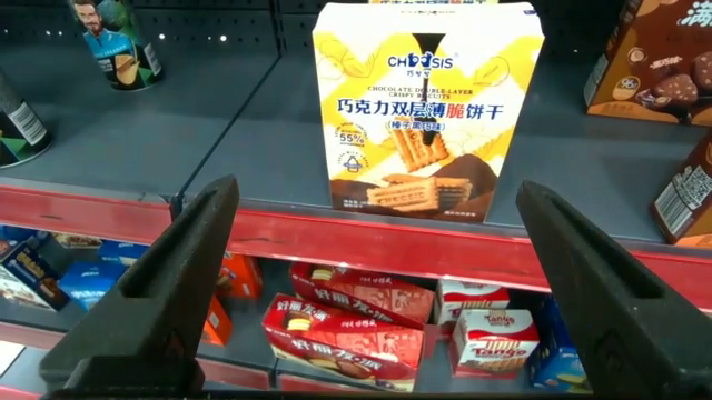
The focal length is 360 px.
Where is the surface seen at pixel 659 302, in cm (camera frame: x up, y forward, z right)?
(-2.2, 7.4, 6.2)

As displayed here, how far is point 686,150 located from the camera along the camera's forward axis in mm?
314

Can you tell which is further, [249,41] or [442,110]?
[249,41]

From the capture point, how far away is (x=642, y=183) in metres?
0.289

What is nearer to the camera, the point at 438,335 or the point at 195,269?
the point at 195,269

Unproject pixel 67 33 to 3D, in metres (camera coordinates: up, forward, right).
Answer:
(0.247, 0.546, -0.434)

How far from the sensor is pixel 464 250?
262 mm

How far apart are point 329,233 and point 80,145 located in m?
0.287

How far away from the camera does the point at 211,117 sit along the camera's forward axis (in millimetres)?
387

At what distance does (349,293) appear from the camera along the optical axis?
554mm

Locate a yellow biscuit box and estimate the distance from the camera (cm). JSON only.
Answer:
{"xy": [428, 106], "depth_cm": 20.0}

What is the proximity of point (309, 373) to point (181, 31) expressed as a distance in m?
0.540

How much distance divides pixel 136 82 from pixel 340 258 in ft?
1.116

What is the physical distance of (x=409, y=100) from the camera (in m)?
0.199

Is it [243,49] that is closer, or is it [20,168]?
[20,168]

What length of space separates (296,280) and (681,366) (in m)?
0.561

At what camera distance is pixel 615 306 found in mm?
75

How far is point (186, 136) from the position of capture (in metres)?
0.368
